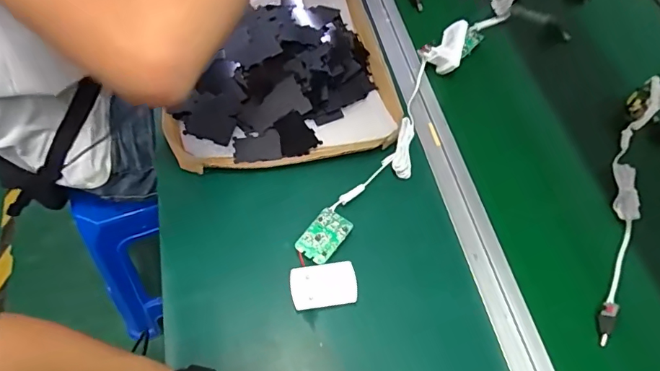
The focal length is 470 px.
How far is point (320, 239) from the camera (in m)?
0.458
